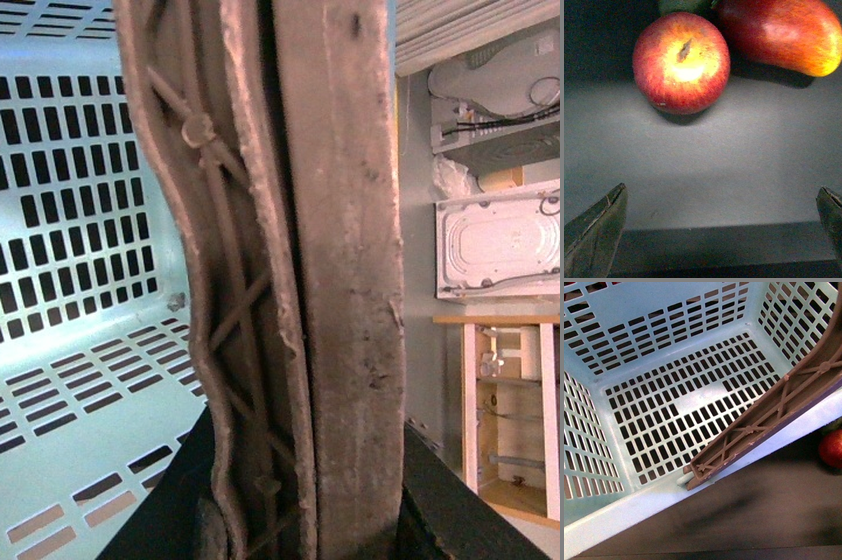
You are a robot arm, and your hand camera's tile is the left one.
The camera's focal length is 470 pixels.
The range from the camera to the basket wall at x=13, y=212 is 301 mm.
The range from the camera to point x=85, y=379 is 290 mm.
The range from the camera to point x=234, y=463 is 76 mm.
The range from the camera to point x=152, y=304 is 356 mm.
